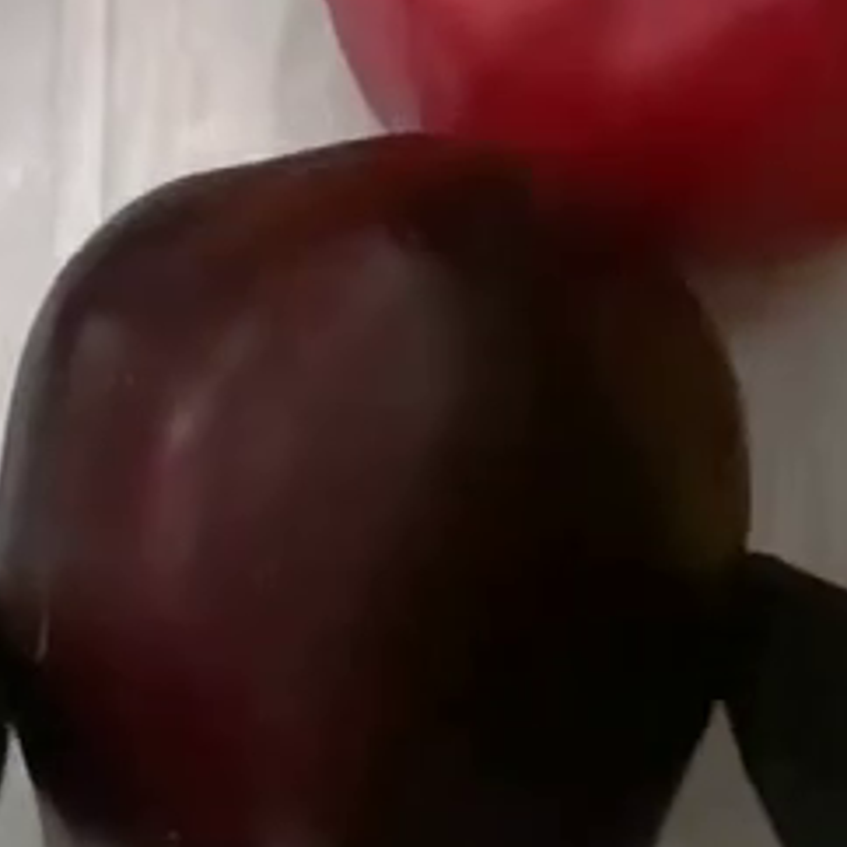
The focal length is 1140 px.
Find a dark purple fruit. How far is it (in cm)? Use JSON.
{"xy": [372, 509], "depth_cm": 7.7}
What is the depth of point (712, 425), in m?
0.092
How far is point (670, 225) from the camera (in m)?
0.102
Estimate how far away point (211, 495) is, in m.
0.078
